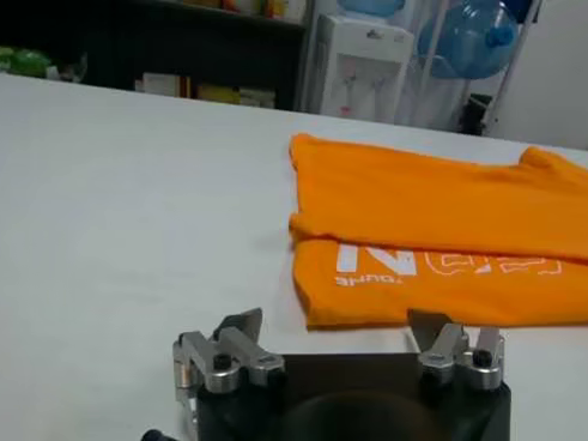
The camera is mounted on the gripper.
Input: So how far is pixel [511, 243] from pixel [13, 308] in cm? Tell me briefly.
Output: Somewhere around 36.1 cm.
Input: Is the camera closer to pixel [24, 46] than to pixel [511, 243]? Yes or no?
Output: No
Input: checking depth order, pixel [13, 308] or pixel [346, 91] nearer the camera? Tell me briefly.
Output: Pixel [13, 308] is closer.
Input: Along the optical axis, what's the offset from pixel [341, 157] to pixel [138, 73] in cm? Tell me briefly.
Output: It's 118.7 cm farther away.
